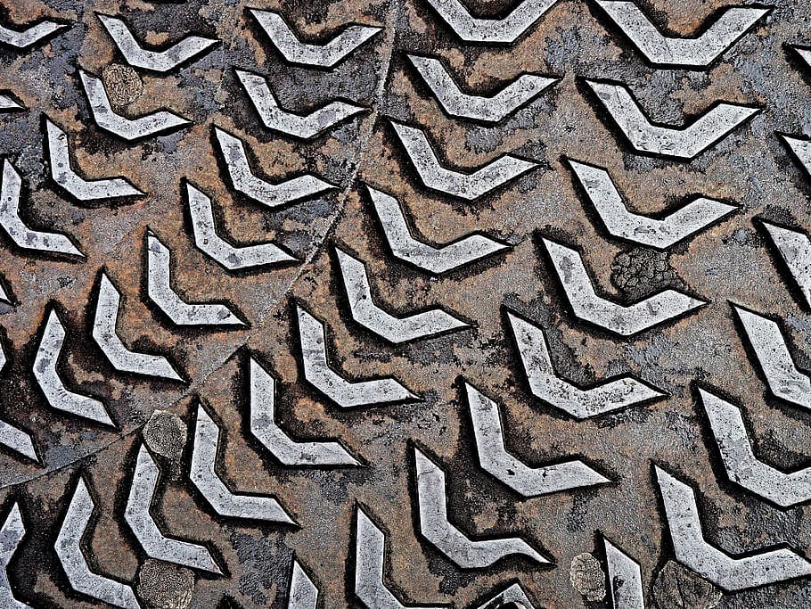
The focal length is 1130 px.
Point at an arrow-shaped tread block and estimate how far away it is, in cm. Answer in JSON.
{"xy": [667, 134], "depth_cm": 47.0}
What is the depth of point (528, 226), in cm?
47.6
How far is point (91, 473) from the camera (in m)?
0.48
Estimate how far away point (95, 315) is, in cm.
48.1
